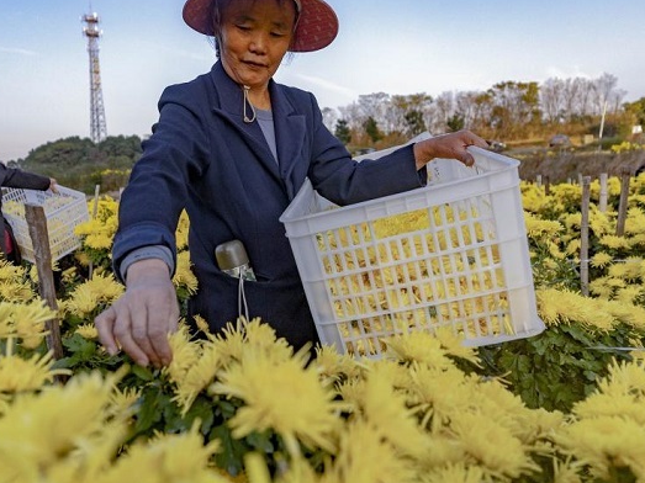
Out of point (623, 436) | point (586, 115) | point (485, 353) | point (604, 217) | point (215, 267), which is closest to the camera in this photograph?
point (623, 436)

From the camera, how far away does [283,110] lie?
214 cm

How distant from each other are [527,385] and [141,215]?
1.90 meters

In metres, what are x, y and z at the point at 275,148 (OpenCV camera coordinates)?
(-0.19, -0.36, 2.08)

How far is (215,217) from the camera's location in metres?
1.95

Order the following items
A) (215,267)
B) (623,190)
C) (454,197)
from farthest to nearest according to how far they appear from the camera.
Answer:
(623,190) → (215,267) → (454,197)

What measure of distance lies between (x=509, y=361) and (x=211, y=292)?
1.42 metres

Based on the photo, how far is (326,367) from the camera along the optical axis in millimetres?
1131

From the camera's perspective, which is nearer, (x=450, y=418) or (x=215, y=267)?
(x=450, y=418)

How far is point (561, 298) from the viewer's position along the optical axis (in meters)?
2.25

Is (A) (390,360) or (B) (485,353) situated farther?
(B) (485,353)

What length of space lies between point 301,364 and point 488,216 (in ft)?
3.11

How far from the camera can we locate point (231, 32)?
6.47ft

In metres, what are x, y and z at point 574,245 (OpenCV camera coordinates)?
(3.17, 0.06, 7.15)

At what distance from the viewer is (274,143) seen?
6.87ft

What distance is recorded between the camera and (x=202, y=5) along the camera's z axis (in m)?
2.09

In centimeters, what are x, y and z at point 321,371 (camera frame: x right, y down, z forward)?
(-1, 25, 105)

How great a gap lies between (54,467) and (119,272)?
2.79 feet

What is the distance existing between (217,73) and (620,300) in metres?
4.22

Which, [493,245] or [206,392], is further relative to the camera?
[493,245]

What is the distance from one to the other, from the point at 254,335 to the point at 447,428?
0.38m

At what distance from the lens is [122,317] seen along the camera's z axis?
105 cm

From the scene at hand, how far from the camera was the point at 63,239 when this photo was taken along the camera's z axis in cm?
519
